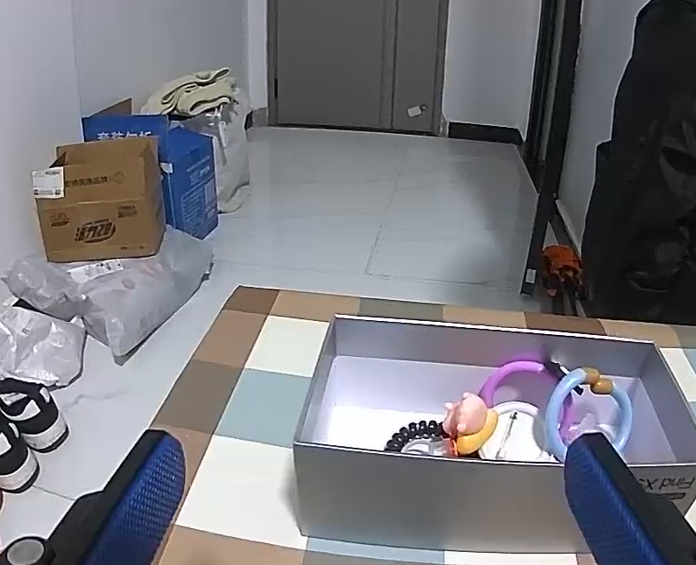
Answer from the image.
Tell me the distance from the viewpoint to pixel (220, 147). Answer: 1.50 m
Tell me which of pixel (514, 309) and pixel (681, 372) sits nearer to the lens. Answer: Pixel (681, 372)
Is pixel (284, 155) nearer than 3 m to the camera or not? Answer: Yes
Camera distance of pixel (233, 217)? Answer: 1.62 m
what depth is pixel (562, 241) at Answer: 1.37 m
